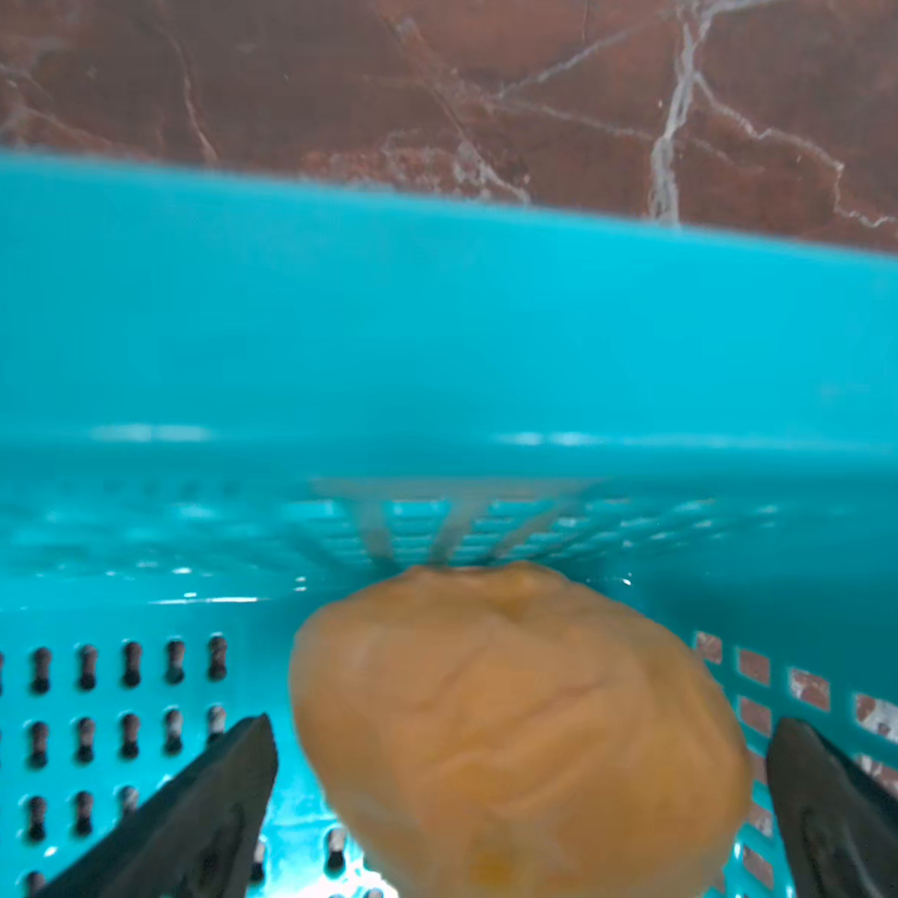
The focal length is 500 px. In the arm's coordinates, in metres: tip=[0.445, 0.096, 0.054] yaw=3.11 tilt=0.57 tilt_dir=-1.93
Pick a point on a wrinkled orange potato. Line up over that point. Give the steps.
Wrinkled orange potato: pixel (521, 740)
Going straight down, the gripper lands at: (521, 741)
Offset right in the image ≈ -0.003 m
Offset up in the image ≈ 0.008 m
Image right, in the arm's axes = (cos(yaw), sin(yaw)) = (cos(3.11), sin(3.11)) = (-1.000, 0.032)
Image up, in the arm's axes = (-sin(yaw), cos(yaw)) = (-0.032, -1.000)
Move = offset right × image right + offset up × image up = -0.003 × (-1.000, 0.032) + 0.008 × (-0.032, -1.000) = (0.003, -0.008) m
Goal = tip + move = (0.445, 0.096) + (0.003, -0.008) = (0.448, 0.088) m
Length of the move = √(0.003² + (-0.008)²) = 0.009 m
Lined up before the move (within 0.02 m)? 0.009 < 0.02, so yes
